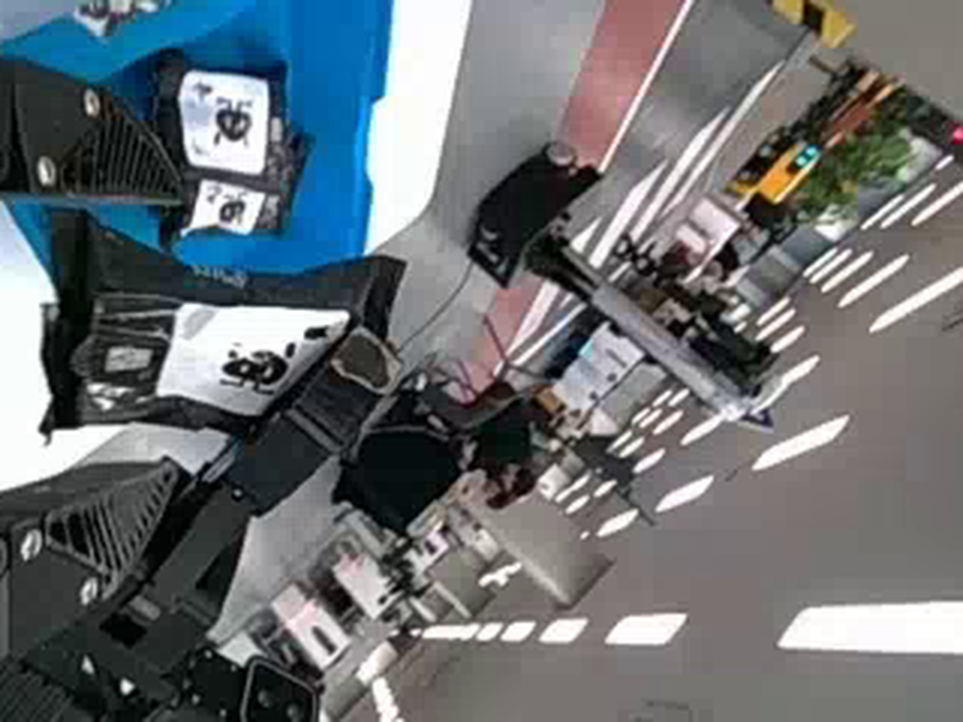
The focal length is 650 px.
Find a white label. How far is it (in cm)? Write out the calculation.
Location: (221, 97)
Opposite edges: (225, 76), (225, 169)
Apparent span = 169 - 76 = 93 px
Physical span: about 5.3 cm
Distance from the camera = focal length * physical span / apparent span = 650 * 5.3 / 93 = 37.0 cm
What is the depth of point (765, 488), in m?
5.374
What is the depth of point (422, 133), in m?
0.681
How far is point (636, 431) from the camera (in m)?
9.451
